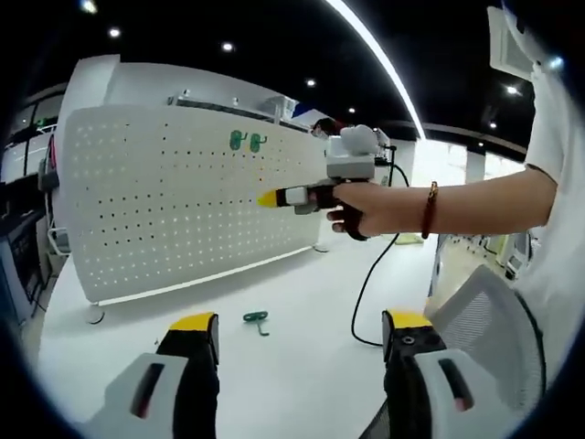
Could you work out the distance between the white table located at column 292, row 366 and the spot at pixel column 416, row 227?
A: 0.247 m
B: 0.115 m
A: 0.247 m

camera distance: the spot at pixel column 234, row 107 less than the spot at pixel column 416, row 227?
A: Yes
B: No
B: No

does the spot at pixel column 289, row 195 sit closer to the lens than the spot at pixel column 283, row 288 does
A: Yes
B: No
A: Yes

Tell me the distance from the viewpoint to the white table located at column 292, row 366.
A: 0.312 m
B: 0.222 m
B: 0.222 m

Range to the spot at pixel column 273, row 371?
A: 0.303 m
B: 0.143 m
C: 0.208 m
C: 0.208 m

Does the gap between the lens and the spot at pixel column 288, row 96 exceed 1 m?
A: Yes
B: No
A: Yes

